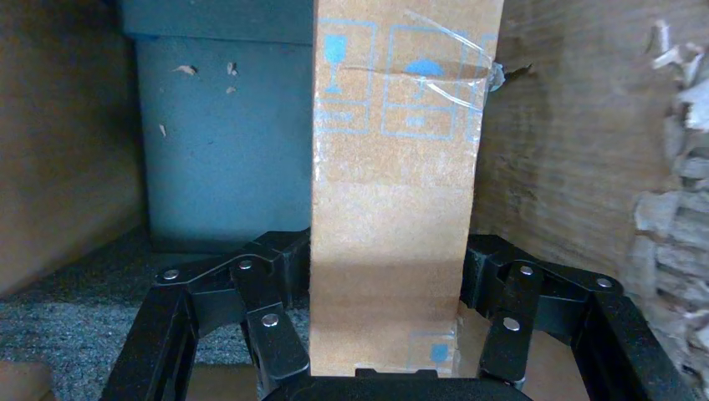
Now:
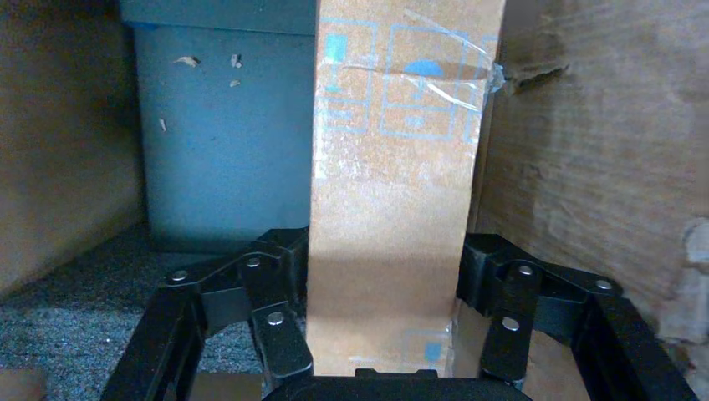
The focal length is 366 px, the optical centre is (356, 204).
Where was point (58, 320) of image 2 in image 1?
[64, 314]
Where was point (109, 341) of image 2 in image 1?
[111, 334]
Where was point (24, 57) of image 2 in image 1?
[33, 67]
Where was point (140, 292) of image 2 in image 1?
[141, 289]
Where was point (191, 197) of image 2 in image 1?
[190, 199]
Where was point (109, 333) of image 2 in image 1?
[112, 326]
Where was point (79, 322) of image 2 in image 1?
[83, 315]
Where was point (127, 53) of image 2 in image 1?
[129, 63]
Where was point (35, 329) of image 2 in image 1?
[41, 323]
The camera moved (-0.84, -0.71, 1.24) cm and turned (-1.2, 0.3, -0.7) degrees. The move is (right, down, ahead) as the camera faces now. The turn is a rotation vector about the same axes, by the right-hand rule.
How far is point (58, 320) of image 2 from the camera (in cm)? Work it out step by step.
In image 1: (64, 314)
Lens distortion: small
Without the rotation = (64, 314) rotated by (1.2, -0.3, 0.7) degrees = (61, 303)
Disparity in y = 303 - 320 = -17 px
Pixels from centre = 303 - 204 = 99 px
Depth = (focal length * move down - pixels from centre * move ahead) / disparity = (366 * (-0.71) - 99 * 1.24) / (-17) = (-259.86 - 122.76) / (-17) = -382.62 / (-17) = 22.5 cm
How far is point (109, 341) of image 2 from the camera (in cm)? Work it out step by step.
In image 1: (111, 334)
Lens distortion: small
Without the rotation = (111, 334) rotated by (1.2, -0.3, 0.7) degrees = (108, 323)
Disparity in y = 323 - 341 = -18 px
Pixels from centre = 323 - 204 = 119 px
Depth = (focal length * move down - pixels from centre * move ahead) / disparity = (366 * (-0.71) - 119 * 1.24) / (-18) = (-259.86 - 147.56) / (-18) = -407.42 / (-18) = 22.6 cm
